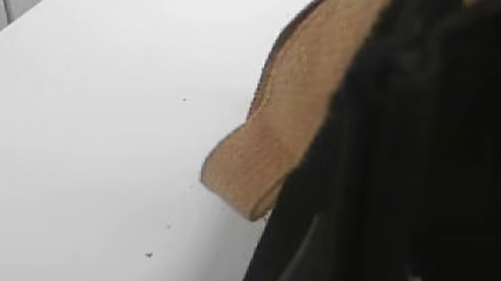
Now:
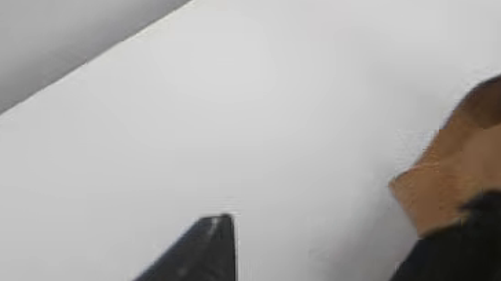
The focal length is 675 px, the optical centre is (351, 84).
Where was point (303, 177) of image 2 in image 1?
[141, 204]
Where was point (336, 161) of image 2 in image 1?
[179, 177]
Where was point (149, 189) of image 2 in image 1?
out of view
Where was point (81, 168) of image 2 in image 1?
out of view
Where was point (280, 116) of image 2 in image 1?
[100, 149]
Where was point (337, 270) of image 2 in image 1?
out of view
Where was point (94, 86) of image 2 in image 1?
out of view
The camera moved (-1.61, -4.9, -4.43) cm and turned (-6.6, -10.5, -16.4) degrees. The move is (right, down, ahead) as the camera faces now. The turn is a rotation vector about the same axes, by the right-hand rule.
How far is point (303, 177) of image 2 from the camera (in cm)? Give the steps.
In image 1: (141, 204)
Lens distortion: small
Without the rotation = (141, 204) rotated by (6.6, 10.5, 16.4) degrees = (258, 79)
Shift in y = 79 − 177 = -98 px
Pixels from centre = 79 − 84 = -5 px
Depth = (focal length × move down − pixels from centre × move ahead) / shift = (675 × (-4.9) − (-5) × (-4.43)) / (-98) = (-3307.5 − 22.15) / (-98) = -3329.65 / (-98) = 34.0 cm
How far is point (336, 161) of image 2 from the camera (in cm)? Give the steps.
In image 1: (179, 177)
Lens distortion: small
Without the rotation = (179, 177) rotated by (6.6, 10.5, 16.4) degrees = (298, 65)
Shift in y = 65 − 161 = -96 px
Pixels from centre = 65 − 84 = -19 px
Depth = (focal length × move down − pixels from centre × move ahead) / shift = (675 × (-4.9) − (-19) × (-4.43)) / (-96) = (-3307.5 − 84.17) / (-96) = -3391.67 / (-96) = 35.3 cm
